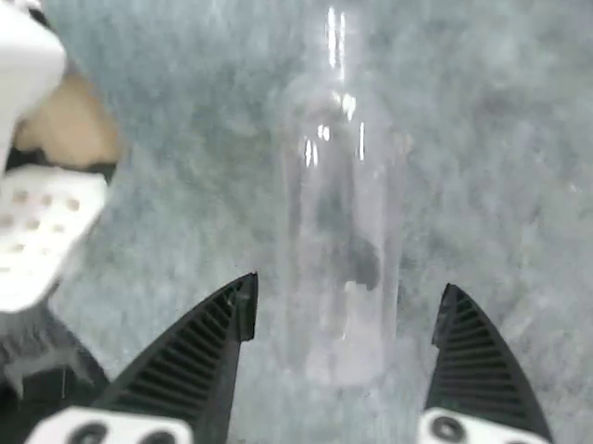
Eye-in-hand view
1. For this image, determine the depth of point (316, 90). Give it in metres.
0.142 metres
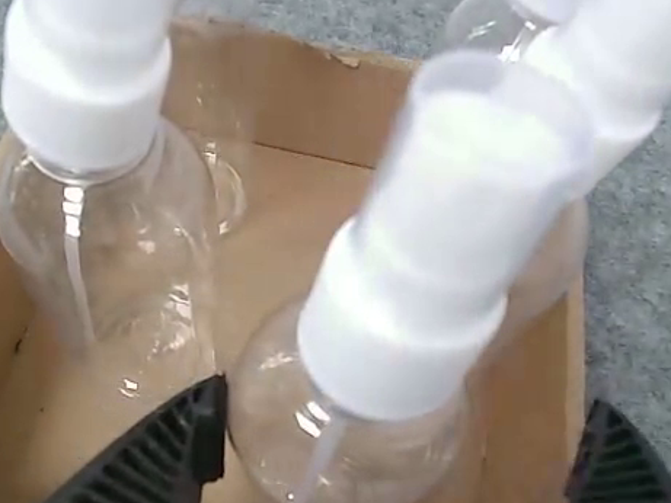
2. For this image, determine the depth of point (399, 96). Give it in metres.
0.219 metres
